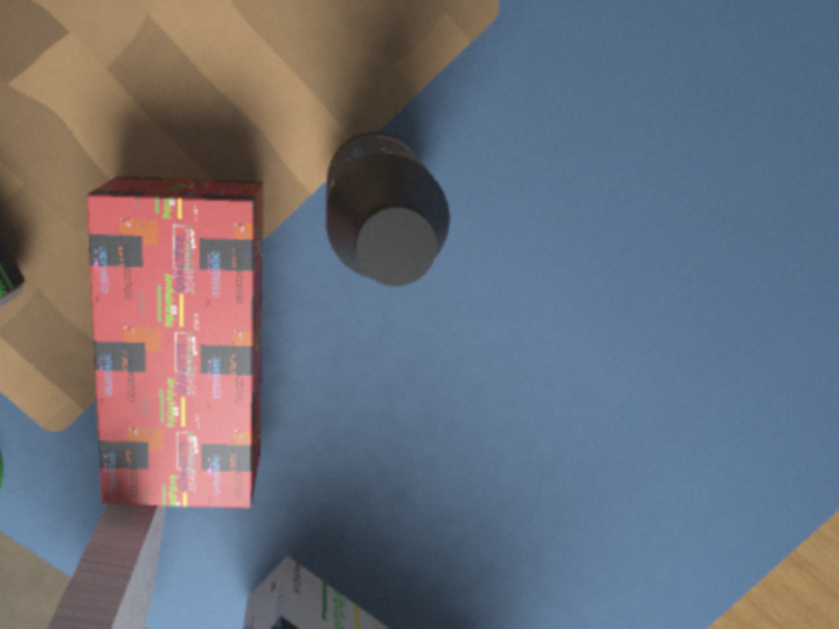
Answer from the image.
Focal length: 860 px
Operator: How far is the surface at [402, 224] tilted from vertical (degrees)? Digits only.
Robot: 90
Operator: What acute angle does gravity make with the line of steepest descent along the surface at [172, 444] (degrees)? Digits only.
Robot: 90
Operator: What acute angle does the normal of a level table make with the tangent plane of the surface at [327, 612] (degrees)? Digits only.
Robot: 0
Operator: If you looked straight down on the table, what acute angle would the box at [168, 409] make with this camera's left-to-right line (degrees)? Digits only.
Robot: 86
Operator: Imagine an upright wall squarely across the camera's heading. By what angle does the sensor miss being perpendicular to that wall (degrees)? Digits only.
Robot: 18
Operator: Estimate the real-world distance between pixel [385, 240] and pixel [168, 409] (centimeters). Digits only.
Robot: 19
